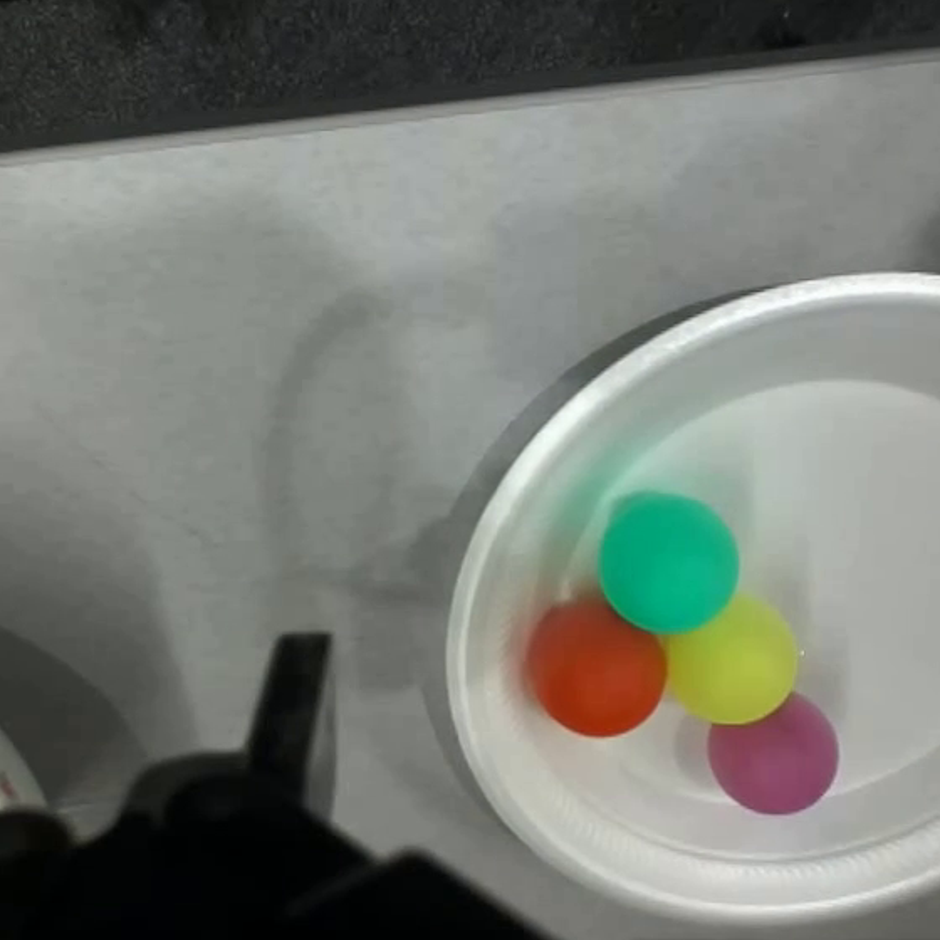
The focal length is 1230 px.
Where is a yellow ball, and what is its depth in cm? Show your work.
Location: (732, 658)
Edges: (677, 699), (791, 631)
Size in pixels = √((791 - 677)² + (699 - 631)²) = 133 px
Actual size ≈ 3.9 cm
Distance from the camera = focal length × actual size / size in pixels = 1230 × 3.9 / 133 = 36.1 cm
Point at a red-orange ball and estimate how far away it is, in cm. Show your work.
Location: (598, 670)
Edges: (536, 627), (650, 710)
Size in pixels = √((650 - 536)² + (710 - 627)²) = 141 px
Actual size ≈ 4.1 cm
Distance from the camera = focal length × actual size / size in pixels = 1230 × 4.1 / 141 = 35.8 cm
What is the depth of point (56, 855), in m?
0.108
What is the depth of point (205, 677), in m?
0.389
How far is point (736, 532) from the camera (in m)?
0.376
